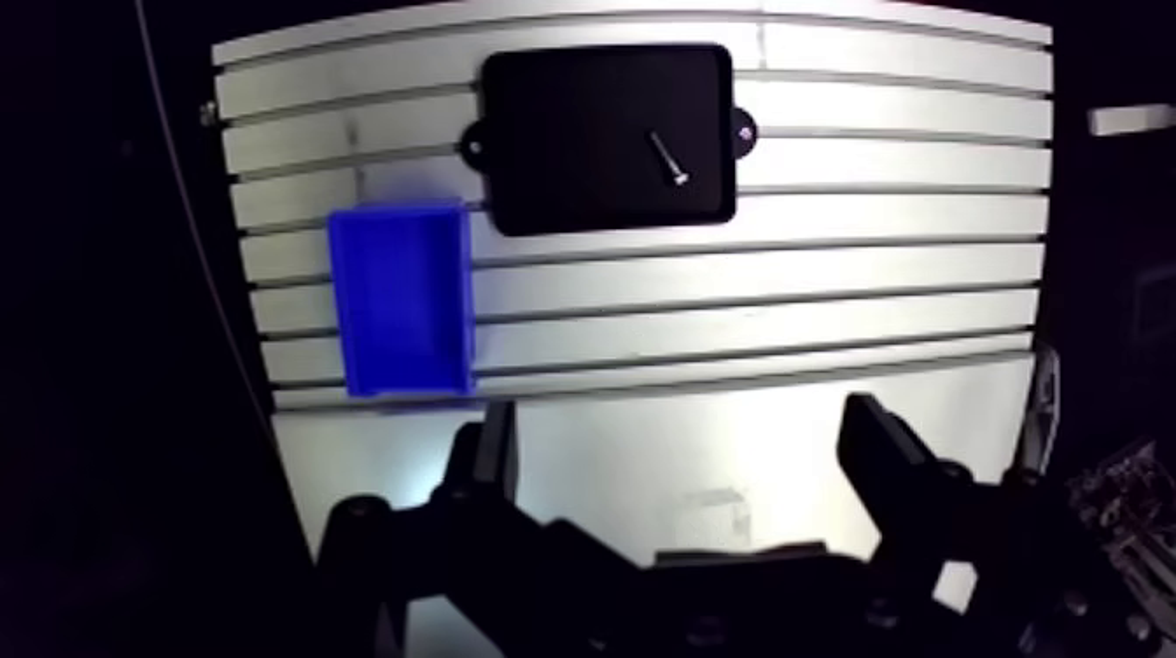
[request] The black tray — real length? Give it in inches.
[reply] 9.6 in.
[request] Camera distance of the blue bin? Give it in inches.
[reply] 22.4 in.
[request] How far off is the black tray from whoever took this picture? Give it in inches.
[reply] 20.6 in.
